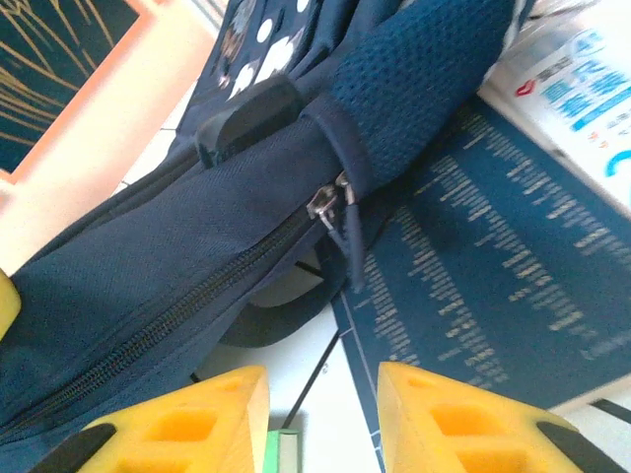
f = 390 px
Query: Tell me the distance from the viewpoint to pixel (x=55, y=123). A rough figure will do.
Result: ~0.55 metres.
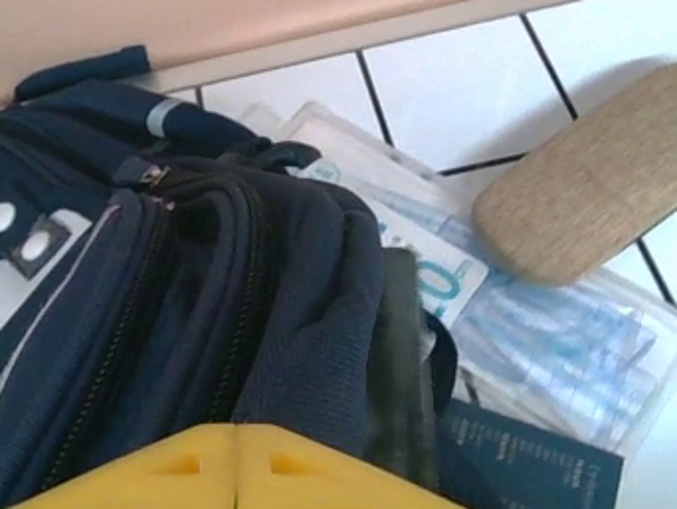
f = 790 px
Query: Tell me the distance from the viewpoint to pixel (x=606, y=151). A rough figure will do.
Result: ~0.38 metres.
